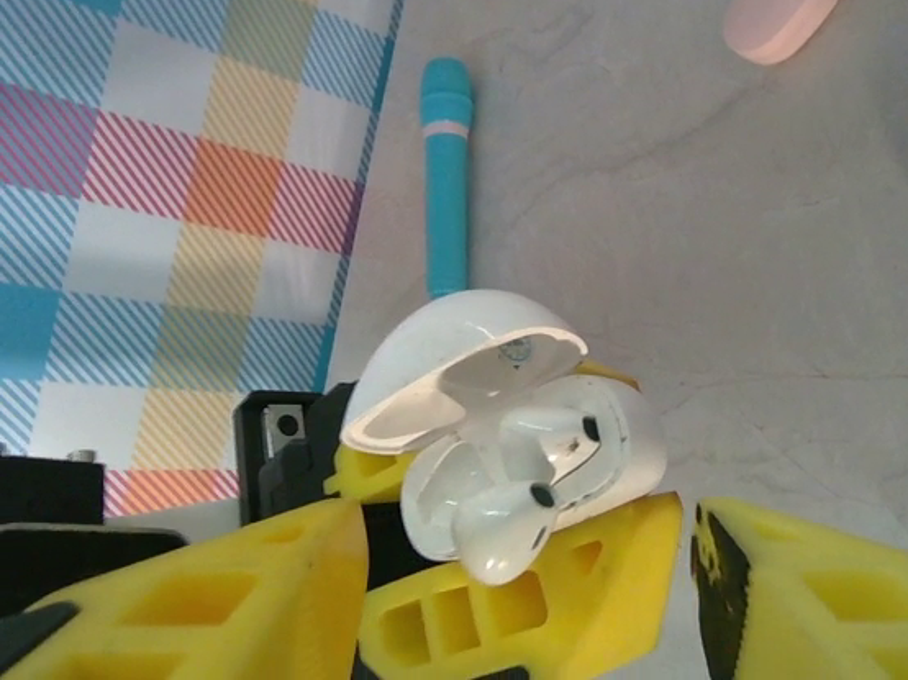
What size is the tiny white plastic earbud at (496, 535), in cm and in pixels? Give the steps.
Actual size ≈ 1.6 cm
Edge pixels: (458, 555), (556, 506)
Size in pixels = √((556 − 458)² + (555 − 506)²) = 110 px
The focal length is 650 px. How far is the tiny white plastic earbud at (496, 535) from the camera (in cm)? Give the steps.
Depth = focal length × actual size / size in pixels = 650 × 1.6 / 110 = 9.5 cm
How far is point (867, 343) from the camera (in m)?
0.270
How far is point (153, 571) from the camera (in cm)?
6.9
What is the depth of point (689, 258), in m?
0.350
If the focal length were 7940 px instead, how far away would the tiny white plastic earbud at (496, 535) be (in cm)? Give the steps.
Depth = focal length × actual size / size in pixels = 7940 × 1.6 / 110 = 115.5 cm
